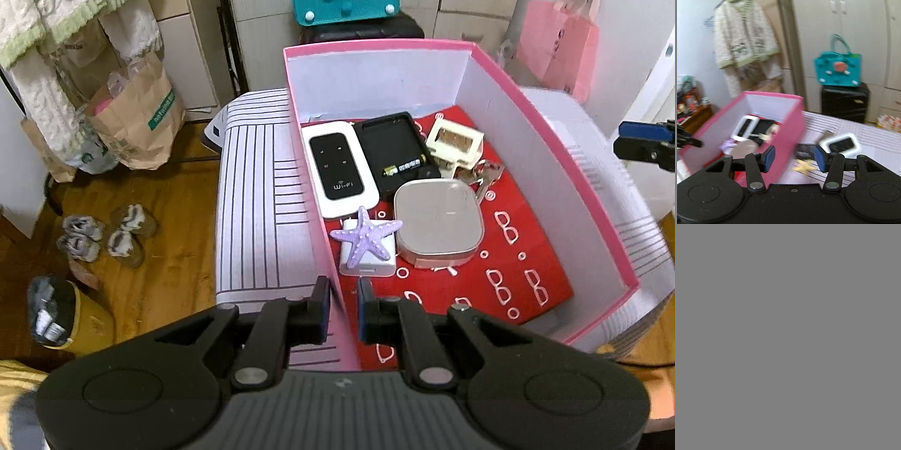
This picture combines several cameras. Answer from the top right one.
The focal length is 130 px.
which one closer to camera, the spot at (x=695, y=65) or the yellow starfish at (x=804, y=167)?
The yellow starfish at (x=804, y=167)
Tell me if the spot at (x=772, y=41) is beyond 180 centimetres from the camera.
Nope
